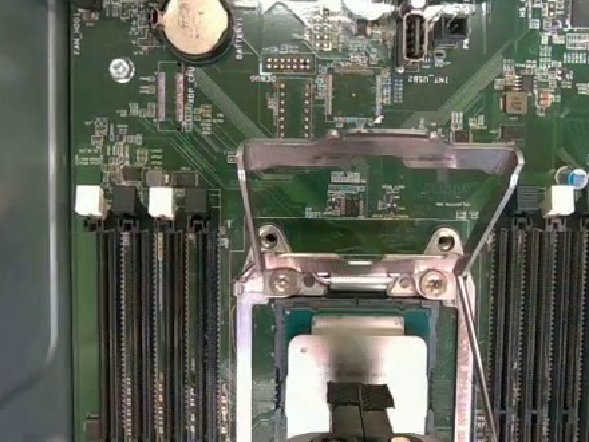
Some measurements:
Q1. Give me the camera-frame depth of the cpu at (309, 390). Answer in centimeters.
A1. 16.5 cm

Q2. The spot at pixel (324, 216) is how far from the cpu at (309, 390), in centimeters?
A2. 5.4 cm

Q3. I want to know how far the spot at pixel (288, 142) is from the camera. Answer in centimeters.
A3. 11.1 cm

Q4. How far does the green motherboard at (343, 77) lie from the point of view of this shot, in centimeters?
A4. 16.5 cm

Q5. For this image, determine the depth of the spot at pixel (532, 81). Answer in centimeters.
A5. 16.1 cm

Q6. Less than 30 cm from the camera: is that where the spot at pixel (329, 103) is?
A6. yes

